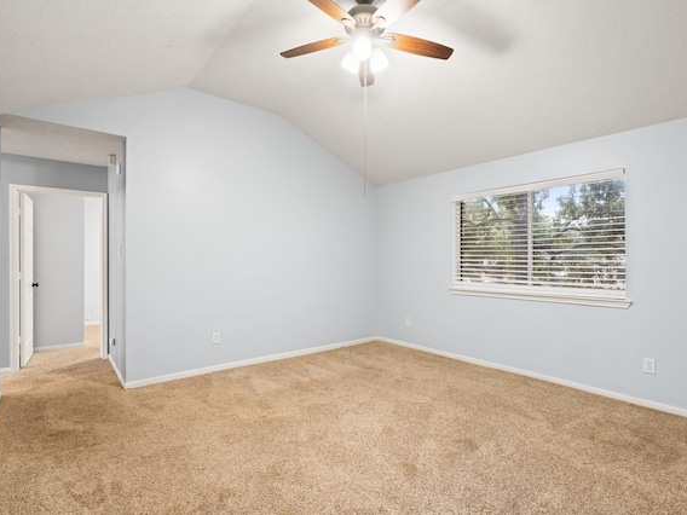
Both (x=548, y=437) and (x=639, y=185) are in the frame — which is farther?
(x=639, y=185)

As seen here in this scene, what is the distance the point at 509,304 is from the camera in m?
4.00

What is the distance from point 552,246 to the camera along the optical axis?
3.72m

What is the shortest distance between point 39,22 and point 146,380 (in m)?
2.89

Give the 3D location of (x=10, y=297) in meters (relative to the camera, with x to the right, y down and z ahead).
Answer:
(-3.45, 0.42, 4.25)

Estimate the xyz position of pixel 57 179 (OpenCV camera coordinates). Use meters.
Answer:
(-3.20, -0.87, 4.56)

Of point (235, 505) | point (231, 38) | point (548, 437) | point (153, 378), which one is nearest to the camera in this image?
point (235, 505)

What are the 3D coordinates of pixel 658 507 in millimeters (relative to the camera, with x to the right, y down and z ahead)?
(1485, 1176, 1801)

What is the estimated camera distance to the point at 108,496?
2002 millimetres

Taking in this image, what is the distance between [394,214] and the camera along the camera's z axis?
5.33 m

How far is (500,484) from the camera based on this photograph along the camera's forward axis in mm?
2021

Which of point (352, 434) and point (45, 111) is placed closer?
point (352, 434)

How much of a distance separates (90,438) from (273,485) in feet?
4.68

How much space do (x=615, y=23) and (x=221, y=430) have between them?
3.63 meters

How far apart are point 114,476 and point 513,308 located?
3.52 metres

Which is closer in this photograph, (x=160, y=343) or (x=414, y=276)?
(x=160, y=343)

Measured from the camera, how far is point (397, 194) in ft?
17.4

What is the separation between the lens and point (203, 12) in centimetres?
249

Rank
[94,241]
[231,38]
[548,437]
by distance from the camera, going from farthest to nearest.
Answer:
[94,241], [231,38], [548,437]

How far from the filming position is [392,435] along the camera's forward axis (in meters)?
2.61

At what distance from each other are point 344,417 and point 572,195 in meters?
2.80

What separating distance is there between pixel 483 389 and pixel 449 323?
1.22 meters

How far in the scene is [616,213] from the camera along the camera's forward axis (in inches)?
127
